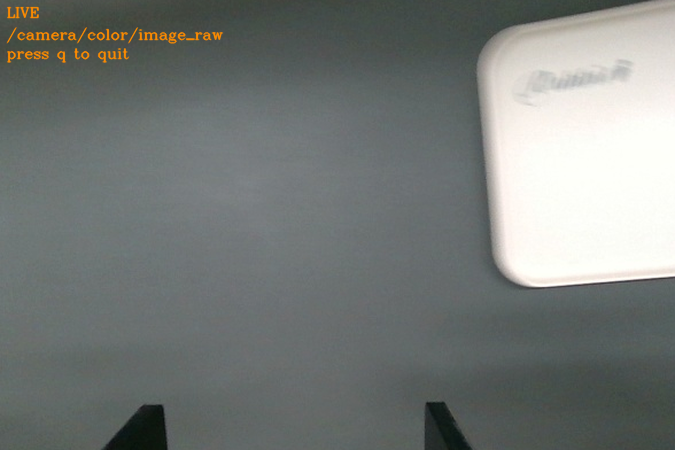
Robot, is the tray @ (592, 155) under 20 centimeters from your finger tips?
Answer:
no
